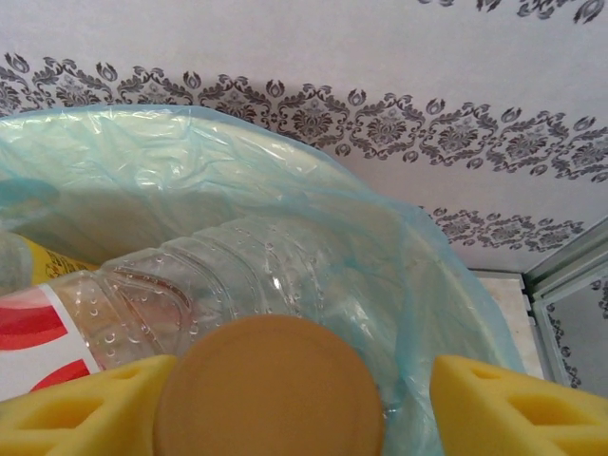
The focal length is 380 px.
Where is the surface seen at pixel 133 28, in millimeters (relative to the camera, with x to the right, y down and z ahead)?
(-107, -128, 232)

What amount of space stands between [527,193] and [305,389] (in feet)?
1.187

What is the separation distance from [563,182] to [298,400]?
1.211ft

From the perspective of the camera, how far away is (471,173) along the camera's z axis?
13.39 inches

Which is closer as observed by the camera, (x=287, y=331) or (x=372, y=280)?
(x=287, y=331)

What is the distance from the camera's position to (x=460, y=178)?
1.135 ft

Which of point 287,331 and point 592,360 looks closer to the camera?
point 287,331

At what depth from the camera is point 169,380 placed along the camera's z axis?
7.7 cm

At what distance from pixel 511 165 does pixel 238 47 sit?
25.1 cm

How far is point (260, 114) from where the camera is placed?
290 millimetres

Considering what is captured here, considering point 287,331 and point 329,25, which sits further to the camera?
point 329,25

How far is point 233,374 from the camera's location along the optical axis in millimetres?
81

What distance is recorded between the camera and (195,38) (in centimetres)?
23.7

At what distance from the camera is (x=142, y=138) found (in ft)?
0.522

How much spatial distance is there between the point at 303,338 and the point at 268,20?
0.684 feet

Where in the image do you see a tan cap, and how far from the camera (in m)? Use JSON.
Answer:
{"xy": [269, 380], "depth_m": 0.081}

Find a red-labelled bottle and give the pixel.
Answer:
(57, 323)

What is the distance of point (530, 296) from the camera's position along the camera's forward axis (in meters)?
0.492

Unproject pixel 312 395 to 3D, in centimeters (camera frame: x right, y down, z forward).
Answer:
(0.2, 3.5, 8.1)
